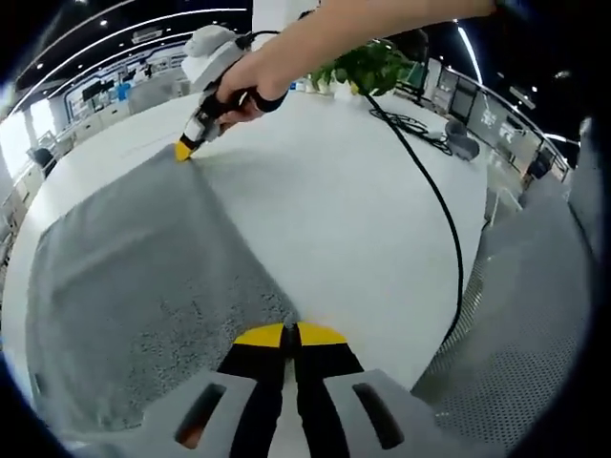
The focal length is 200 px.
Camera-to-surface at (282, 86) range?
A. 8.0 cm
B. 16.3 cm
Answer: B.
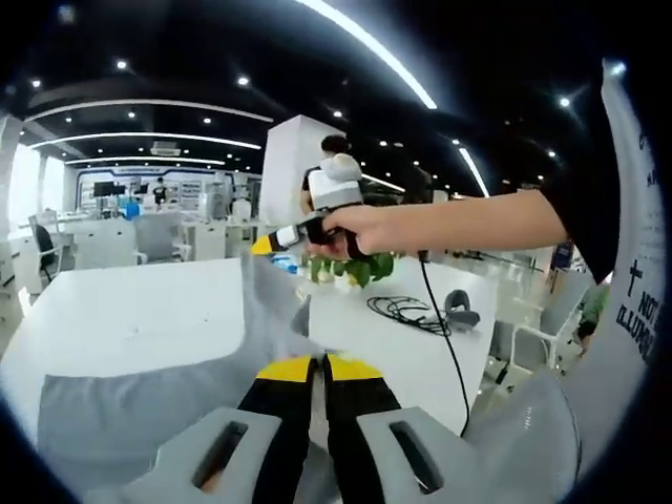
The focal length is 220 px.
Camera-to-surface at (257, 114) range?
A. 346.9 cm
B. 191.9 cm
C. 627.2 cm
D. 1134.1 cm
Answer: A.
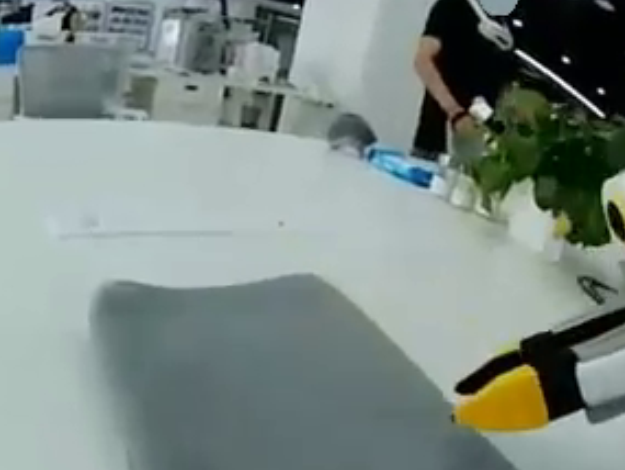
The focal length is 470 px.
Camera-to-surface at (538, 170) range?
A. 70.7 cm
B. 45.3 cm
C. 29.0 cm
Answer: A.
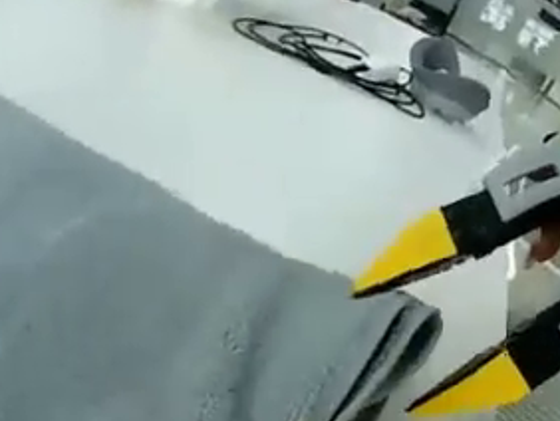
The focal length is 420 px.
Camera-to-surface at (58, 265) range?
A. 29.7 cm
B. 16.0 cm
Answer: B.
